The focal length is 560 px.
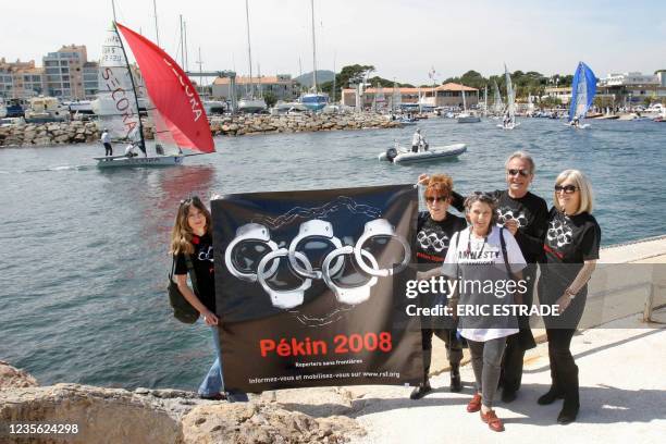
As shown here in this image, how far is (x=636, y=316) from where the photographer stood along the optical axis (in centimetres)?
550

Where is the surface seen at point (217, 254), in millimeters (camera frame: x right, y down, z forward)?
(-873, 242, 4238)

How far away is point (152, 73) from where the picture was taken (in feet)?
119

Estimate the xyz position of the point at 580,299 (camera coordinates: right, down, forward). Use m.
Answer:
(1.73, 0.54, 3.93)

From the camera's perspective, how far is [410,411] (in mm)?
4090

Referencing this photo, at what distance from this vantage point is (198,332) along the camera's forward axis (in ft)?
29.7

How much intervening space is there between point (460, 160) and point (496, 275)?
37284 millimetres

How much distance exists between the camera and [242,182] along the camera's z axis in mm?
32625

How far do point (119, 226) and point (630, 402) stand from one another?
18966mm

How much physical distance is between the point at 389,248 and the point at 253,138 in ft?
219

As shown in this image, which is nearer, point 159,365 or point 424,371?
point 424,371

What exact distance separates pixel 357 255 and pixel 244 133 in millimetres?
74703

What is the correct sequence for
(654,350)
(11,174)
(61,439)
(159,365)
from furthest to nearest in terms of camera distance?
(11,174) > (159,365) > (654,350) > (61,439)

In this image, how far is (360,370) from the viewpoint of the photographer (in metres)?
4.32

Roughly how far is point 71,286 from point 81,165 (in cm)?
3194

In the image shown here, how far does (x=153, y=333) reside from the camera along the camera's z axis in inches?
368

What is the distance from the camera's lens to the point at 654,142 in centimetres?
5581

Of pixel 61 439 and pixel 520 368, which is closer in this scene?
pixel 61 439

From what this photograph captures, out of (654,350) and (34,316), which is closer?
(654,350)

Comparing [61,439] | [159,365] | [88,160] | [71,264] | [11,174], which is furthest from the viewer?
[88,160]

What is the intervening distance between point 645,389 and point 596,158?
4105 cm

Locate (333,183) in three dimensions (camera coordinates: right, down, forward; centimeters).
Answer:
(3, -214, 3120)

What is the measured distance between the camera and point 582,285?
382 cm
